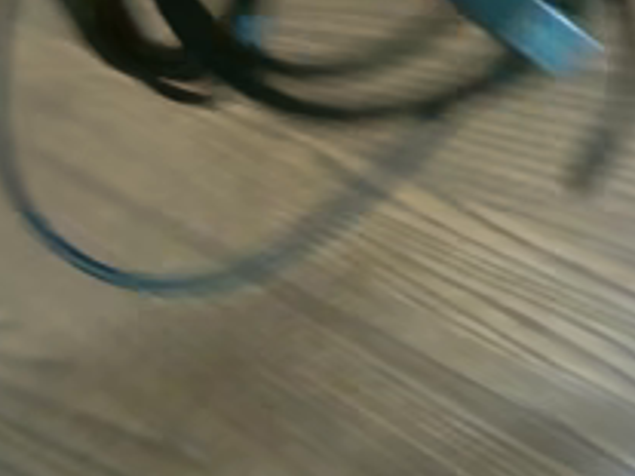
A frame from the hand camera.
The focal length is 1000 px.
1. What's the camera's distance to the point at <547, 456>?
about 15.5in
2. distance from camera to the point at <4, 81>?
about 24.4in
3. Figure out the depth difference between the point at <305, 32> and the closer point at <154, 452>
about 4.5in
